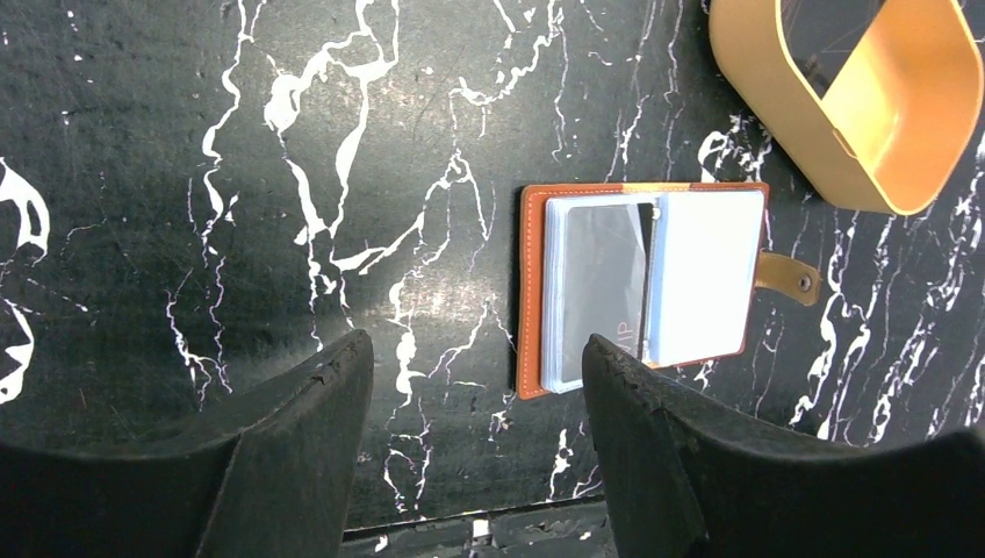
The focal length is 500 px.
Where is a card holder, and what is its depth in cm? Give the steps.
Location: (671, 324)
Edges: (665, 184), (669, 364)
Span in the image = √((669 - 665)² + (364 - 184)²) = 180 px
Actual span ≈ 9.7 cm
Depth = focal length · actual span / span in the image = 500 · 9.7 / 180 = 26.9 cm
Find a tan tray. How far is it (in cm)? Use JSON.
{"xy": [874, 140], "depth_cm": 31.9}
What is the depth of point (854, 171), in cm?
26.5
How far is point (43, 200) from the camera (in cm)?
16.1
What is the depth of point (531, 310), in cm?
23.8
